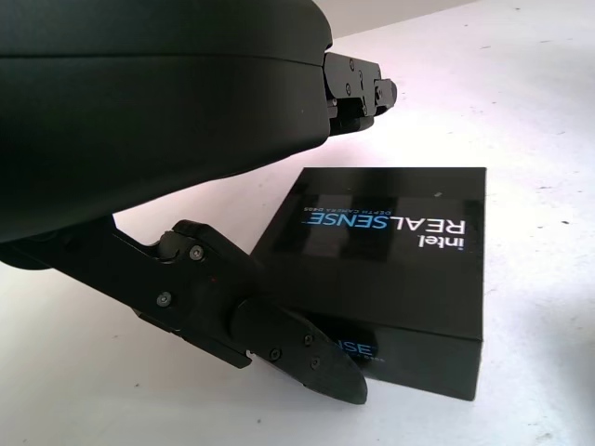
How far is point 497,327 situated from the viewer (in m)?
0.135

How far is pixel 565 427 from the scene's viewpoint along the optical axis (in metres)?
0.110

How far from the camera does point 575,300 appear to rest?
0.134 m

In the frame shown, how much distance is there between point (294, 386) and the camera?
141mm
